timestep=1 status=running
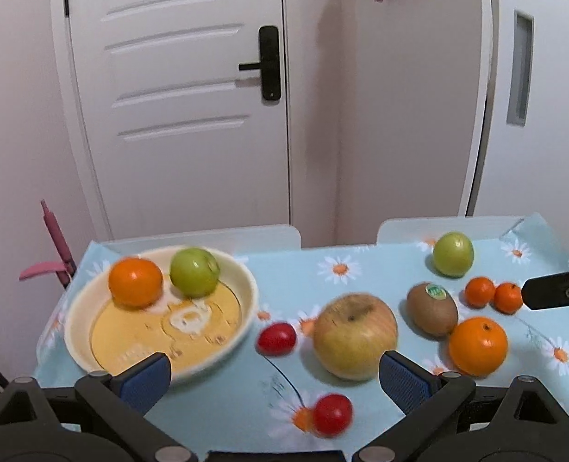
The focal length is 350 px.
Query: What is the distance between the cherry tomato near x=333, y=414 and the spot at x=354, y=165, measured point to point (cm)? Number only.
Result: 98.3
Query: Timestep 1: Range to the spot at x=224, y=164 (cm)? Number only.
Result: 126.4
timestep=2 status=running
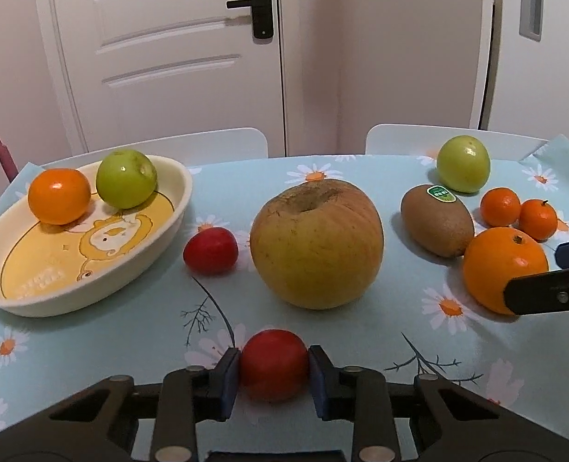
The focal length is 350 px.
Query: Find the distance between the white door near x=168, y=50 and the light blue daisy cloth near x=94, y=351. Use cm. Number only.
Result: 111.5
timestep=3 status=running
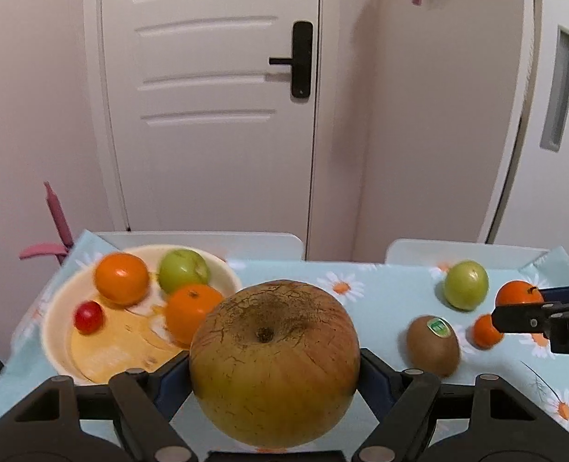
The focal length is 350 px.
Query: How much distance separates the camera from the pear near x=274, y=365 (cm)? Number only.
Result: 10.5
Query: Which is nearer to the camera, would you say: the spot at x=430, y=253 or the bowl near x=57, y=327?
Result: bowl near x=57, y=327
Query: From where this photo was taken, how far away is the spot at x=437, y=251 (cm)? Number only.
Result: 40.8
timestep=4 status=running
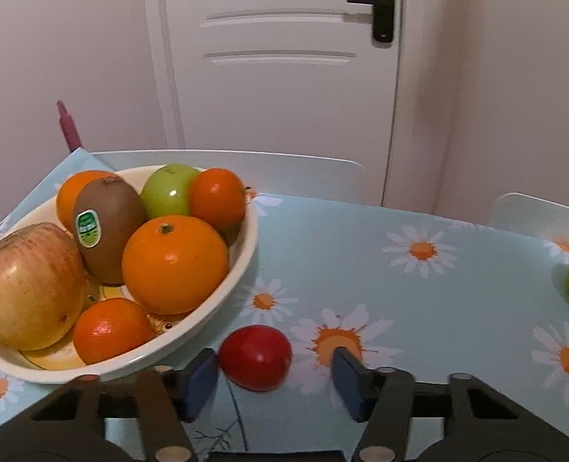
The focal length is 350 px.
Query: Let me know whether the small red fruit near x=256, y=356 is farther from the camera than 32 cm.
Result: nope
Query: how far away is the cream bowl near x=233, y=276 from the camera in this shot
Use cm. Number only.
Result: 16.0
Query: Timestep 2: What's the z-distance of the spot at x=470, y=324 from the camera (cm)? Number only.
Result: 17.5
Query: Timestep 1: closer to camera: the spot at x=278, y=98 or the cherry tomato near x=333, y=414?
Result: cherry tomato near x=333, y=414
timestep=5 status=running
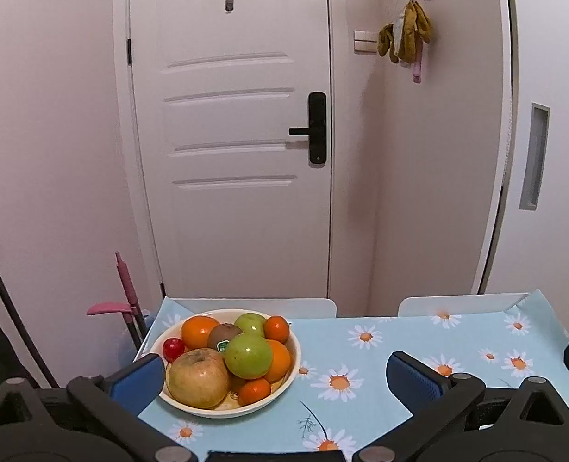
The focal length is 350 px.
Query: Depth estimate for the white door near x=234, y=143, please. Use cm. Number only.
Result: 129.0
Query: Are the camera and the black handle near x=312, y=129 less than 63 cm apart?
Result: nope
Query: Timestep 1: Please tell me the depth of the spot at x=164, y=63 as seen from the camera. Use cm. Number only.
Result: 105.5
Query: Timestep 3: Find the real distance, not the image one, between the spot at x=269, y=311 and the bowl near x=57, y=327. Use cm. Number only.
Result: 26.8
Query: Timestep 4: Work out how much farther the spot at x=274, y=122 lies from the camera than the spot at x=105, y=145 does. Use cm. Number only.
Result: 22.0
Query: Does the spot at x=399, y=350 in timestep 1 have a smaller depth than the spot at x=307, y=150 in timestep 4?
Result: yep
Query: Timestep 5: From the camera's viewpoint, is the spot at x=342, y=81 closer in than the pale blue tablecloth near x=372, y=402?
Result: nope
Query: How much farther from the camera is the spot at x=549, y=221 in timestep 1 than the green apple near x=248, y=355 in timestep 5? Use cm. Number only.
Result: 21.5
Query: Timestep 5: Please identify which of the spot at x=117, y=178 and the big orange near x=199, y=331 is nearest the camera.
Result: big orange near x=199, y=331
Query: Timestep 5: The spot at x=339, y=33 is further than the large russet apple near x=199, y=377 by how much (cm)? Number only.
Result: 78.1
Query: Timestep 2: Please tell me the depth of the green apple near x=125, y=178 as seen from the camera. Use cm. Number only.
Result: 25.6
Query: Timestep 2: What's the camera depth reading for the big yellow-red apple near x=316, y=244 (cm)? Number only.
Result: 15.6
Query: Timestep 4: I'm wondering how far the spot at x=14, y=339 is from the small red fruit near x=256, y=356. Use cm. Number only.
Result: 12.3
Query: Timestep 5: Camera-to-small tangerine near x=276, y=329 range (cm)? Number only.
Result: 43.5
